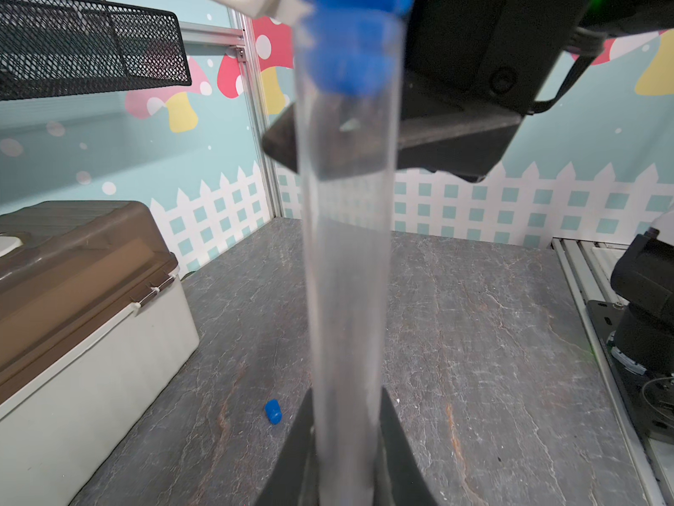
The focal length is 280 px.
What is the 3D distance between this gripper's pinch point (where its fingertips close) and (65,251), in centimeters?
30.5

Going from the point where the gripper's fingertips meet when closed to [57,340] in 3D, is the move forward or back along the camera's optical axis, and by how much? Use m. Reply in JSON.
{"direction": "forward", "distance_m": 0.164}

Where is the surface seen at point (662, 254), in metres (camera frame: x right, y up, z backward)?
(0.340, -0.002, -0.285)

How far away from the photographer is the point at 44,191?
17.08 inches

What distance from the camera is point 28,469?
0.242m

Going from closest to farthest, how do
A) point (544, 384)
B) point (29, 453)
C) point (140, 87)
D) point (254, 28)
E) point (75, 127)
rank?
point (29, 453), point (544, 384), point (140, 87), point (75, 127), point (254, 28)

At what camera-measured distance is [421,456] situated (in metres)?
0.285

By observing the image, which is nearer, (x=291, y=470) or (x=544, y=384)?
(x=291, y=470)

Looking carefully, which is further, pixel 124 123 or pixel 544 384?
pixel 124 123

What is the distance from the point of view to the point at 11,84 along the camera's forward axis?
27.9 centimetres

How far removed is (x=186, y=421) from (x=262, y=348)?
0.120m

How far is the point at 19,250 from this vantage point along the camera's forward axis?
9.64 inches

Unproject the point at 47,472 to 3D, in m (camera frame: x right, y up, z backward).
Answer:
(-0.250, -0.178, -0.257)

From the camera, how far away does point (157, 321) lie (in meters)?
0.351

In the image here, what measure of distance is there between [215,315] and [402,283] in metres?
0.338

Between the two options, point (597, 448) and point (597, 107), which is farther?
point (597, 107)

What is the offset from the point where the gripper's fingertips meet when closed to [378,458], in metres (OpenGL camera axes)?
(0.008, -0.001, 0.024)

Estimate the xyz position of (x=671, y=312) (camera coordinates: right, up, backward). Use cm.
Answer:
(33.8, -5.6, -27.7)

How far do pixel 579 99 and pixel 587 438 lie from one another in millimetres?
511

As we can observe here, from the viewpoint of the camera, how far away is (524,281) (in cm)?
50.0

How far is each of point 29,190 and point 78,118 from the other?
0.410 ft

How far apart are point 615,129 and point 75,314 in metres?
0.818

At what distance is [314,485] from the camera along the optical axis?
69 millimetres

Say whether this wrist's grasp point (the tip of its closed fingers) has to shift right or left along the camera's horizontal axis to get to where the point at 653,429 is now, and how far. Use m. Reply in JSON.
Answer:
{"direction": "right", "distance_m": 0.310}

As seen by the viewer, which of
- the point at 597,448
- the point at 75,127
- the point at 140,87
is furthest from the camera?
the point at 75,127

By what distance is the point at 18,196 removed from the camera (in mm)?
412

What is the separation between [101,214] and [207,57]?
19.97 inches
